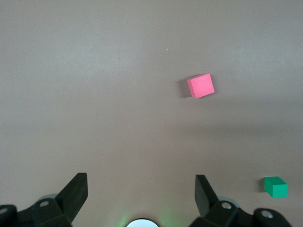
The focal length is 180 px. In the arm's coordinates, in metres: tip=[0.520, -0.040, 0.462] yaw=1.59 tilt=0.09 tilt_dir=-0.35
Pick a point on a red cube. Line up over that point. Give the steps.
Red cube: pixel (200, 85)
Where the gripper would land: (154, 110)
Gap right in the image ≈ 0.143 m
Gap up in the image ≈ 0.082 m
Image right, in the arm's axes = (cos(yaw), sin(yaw)) = (cos(1.59), sin(1.59)) = (-0.019, 1.000)
Image up, in the arm's axes = (-sin(yaw), cos(yaw)) = (-1.000, -0.019)
Move = gap right × image right + gap up × image up = 0.143 × (-0.019, 1.000) + 0.082 × (-1.000, -0.019) = (-0.085, 0.141) m
New position = tip + move = (0.520, -0.040) + (-0.085, 0.141) = (0.435, 0.101) m
Length of the move = √((-0.085)² + 0.141²) = 0.165 m
Already lined up (within 0.02 m)? 0.165 ≥ 0.02, so no
